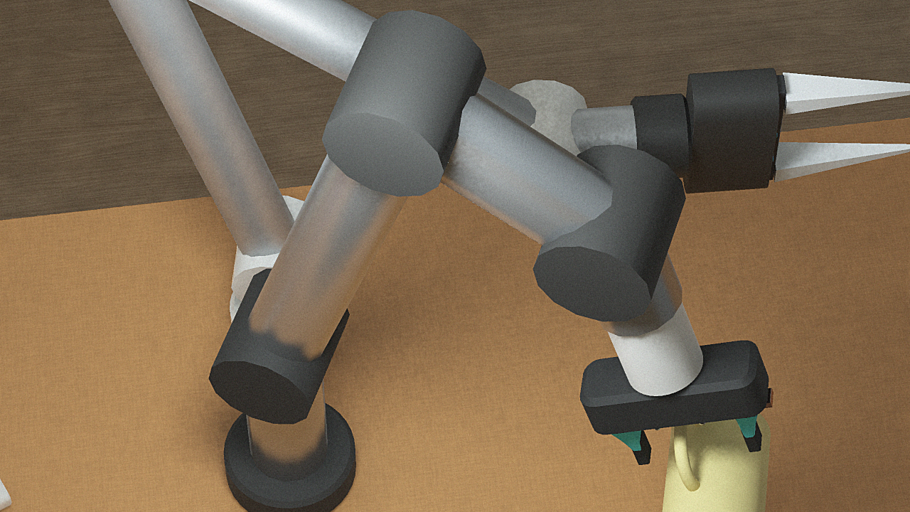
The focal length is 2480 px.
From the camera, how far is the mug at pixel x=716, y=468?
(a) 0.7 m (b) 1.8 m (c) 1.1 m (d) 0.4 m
b
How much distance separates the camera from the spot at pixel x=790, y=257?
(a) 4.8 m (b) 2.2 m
b
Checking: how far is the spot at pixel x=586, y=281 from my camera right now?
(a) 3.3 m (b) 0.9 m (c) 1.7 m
c
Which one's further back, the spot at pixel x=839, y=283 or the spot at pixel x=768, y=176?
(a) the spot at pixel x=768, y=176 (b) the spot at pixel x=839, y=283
b
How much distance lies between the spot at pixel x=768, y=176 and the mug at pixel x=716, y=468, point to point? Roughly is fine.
0.2 m
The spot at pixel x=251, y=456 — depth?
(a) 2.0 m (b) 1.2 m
a
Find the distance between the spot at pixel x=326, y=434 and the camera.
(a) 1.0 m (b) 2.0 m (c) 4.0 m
b
